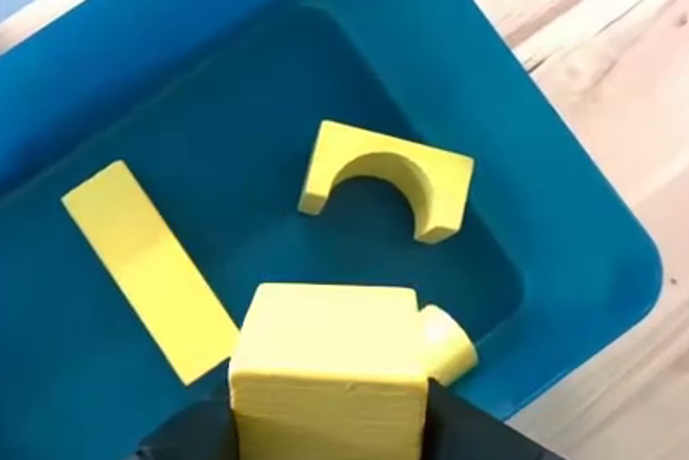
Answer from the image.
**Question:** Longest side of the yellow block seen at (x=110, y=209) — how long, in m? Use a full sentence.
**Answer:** At its longest, the yellow block seen at (x=110, y=209) measures roughly 0.090 metres.

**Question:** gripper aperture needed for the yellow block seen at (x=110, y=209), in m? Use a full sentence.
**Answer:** The breadth of the yellow block seen at (x=110, y=209) is about 0.028 metres.

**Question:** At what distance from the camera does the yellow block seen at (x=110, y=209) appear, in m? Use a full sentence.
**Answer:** In camera coordinates, the yellow block seen at (x=110, y=209) has a depth of 0.223 metres.

